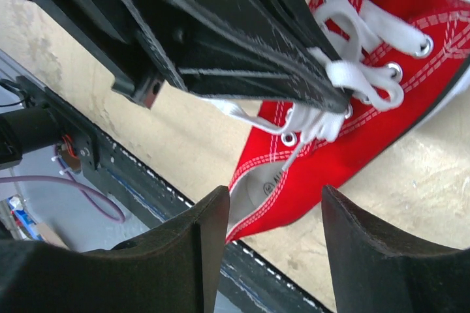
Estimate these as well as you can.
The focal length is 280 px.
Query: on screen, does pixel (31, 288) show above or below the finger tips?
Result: Below
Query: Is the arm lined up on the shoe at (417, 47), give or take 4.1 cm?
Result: Nope
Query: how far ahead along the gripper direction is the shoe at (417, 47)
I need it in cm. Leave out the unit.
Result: 3.1
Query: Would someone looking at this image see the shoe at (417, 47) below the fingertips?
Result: Nope
